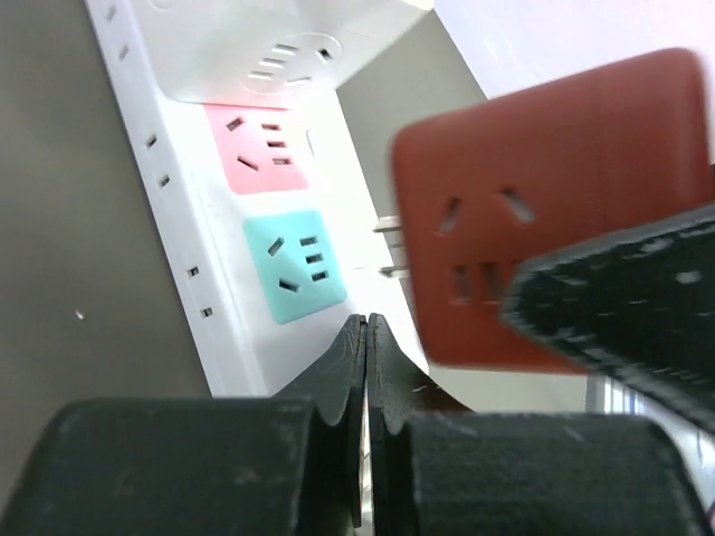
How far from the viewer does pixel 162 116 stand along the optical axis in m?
0.123

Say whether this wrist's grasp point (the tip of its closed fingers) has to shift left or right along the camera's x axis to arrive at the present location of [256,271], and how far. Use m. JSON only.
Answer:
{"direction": "left", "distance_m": 0.033}

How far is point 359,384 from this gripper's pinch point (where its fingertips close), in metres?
0.062

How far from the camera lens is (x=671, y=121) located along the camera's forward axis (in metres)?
0.065

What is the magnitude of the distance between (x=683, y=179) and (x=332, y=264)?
0.346 ft

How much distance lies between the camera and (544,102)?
0.250ft

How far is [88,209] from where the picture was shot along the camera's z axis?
131mm

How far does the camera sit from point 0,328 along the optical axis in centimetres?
10.9

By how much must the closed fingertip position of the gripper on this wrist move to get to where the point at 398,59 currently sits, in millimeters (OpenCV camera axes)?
(22, -156, 135)

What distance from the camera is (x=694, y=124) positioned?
2.54 inches

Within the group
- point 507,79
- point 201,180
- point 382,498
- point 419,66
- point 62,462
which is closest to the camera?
point 62,462

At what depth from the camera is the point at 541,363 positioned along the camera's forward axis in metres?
0.082

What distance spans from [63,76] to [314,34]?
83 millimetres

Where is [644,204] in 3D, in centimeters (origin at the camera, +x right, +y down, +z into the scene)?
(4.5, -1.0, 6.9)

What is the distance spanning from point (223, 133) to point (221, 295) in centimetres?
5.0

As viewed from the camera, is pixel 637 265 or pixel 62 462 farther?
pixel 637 265

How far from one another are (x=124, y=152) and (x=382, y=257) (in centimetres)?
9.8

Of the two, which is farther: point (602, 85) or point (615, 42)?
point (615, 42)

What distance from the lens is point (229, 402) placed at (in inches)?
1.37

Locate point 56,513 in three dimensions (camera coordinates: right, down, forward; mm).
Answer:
(-21, 17, 30)

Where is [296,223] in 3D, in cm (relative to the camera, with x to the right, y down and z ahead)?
(-2.2, -1.5, 14.5)

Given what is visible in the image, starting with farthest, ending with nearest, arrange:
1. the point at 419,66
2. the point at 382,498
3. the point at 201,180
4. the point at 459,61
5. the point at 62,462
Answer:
the point at 459,61 > the point at 419,66 > the point at 201,180 > the point at 382,498 > the point at 62,462

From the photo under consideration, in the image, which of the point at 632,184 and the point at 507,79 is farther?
the point at 507,79

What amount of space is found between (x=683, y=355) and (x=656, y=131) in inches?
1.35

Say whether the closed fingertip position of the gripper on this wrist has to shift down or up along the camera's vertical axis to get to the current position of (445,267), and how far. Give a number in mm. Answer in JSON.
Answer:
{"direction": "up", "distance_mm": 19}

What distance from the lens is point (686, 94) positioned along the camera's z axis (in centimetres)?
6.4

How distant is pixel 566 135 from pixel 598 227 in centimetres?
1.6
